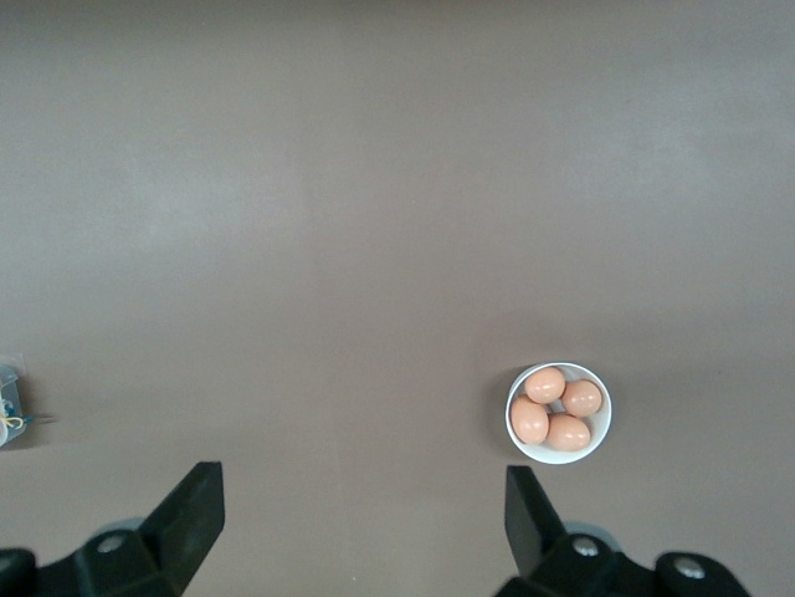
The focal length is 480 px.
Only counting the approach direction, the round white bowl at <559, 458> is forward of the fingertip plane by 363 millimeters.
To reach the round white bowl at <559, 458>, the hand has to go right.
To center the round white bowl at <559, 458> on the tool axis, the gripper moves 195 millimeters right and 163 millimeters down.
